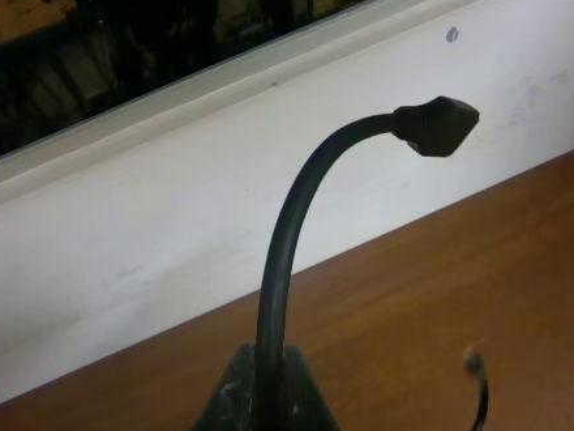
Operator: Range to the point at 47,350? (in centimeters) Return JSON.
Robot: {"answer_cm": 67.2}
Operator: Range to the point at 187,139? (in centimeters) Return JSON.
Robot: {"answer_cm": 50.8}
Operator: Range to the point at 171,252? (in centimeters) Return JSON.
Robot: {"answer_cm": 62.4}
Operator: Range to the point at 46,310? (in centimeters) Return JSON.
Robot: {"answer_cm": 61.4}
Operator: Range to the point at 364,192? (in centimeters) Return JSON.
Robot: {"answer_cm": 68.1}
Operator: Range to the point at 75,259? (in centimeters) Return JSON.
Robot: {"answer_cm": 56.9}
